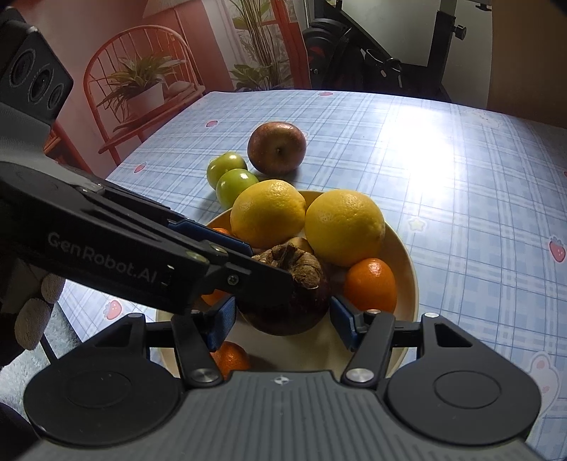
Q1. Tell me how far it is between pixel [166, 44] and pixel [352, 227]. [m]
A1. ~0.920 m.

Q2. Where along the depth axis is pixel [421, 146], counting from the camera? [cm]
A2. ~27.8 cm.

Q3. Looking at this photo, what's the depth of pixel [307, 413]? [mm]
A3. ~45 mm.

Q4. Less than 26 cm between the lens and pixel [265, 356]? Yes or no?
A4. Yes.

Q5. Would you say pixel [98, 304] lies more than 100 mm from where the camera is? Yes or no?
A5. Yes.

